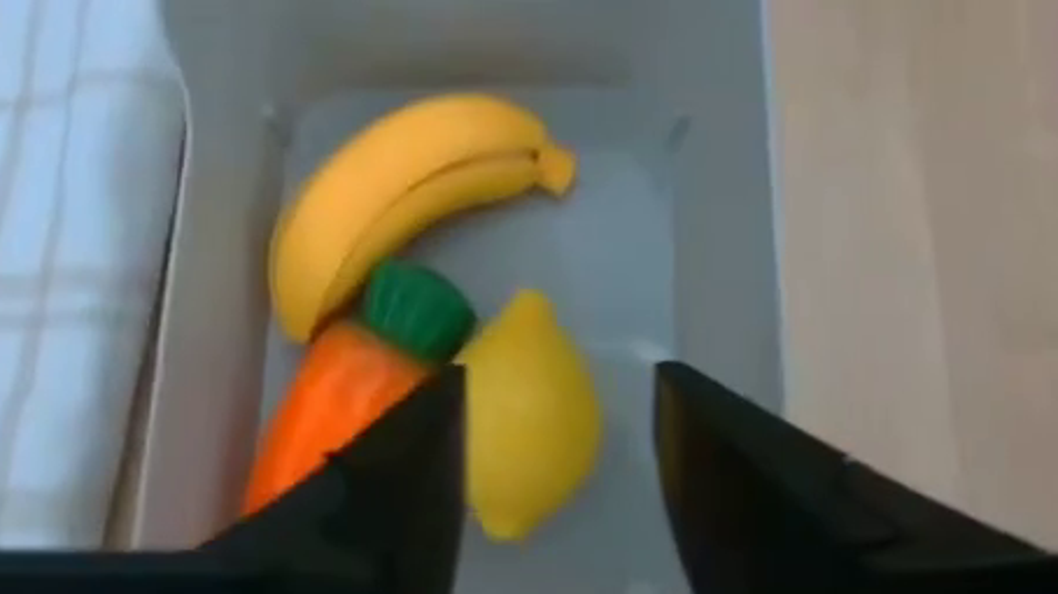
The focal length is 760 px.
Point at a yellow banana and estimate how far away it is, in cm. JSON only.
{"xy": [401, 192], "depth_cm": 20.3}
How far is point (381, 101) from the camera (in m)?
0.243
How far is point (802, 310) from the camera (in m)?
0.220
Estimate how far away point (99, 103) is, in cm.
22.5
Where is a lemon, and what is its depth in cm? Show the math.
Pixel: (530, 413)
Edges: (524, 292), (539, 524)
Span in pixels = sqrt((539 - 524)^2 + (524 - 292)^2) = 232 px
True span: about 5.7 cm
Distance = focal length * true span / span in pixels = 760 * 5.7 / 232 = 18.7 cm
